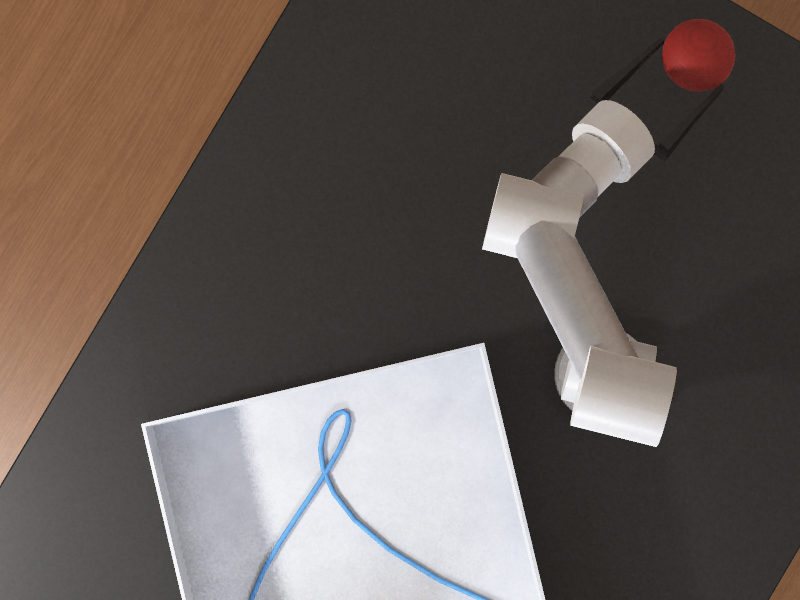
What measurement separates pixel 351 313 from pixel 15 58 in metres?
1.107

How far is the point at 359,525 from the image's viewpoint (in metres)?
3.870

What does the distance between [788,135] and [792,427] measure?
1.123 ft

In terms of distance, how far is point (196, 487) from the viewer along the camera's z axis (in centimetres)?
387.8

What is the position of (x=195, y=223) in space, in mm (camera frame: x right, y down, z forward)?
(-240, -90, 3891)

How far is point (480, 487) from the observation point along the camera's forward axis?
3878mm

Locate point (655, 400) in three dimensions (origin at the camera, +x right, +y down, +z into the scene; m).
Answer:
(0.258, 0.102, 3.353)

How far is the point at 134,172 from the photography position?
15.749 ft

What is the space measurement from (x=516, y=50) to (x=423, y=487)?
524mm

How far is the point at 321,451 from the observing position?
12.707ft

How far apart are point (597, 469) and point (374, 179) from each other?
42.8cm

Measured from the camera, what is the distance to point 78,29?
15.771ft

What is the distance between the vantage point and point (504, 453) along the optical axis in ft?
12.658

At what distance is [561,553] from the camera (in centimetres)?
387.8

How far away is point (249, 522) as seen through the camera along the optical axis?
12.718 ft

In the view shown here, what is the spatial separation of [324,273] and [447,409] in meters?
0.215

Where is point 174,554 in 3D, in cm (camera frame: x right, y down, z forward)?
(-25.5, 28.8, 375.9)

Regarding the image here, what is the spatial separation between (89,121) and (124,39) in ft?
0.424
